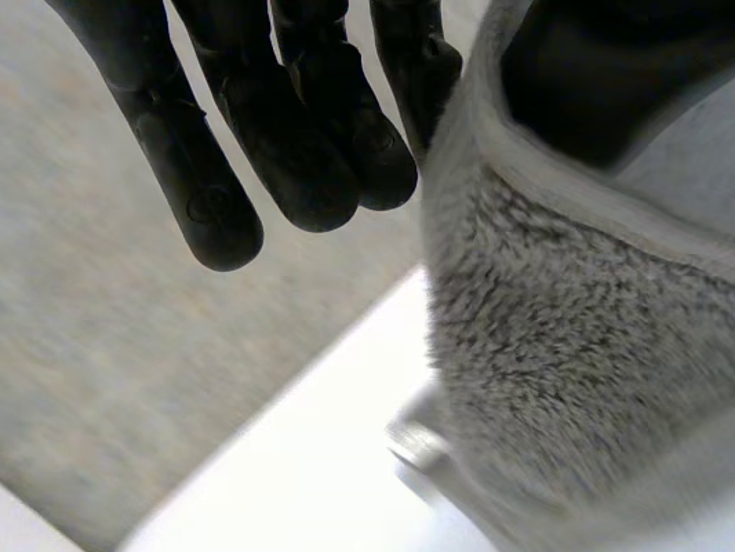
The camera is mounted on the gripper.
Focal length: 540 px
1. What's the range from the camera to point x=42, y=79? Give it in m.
I'd say 0.548 m.
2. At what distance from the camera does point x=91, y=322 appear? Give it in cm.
It's roughly 58.6 cm from the lens.
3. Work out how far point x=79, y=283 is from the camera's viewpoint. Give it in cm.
57.9 cm from the camera.
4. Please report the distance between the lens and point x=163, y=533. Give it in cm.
It's about 56.7 cm away.
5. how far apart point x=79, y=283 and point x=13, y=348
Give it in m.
Straight line: 0.090 m.
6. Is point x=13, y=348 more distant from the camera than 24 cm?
yes
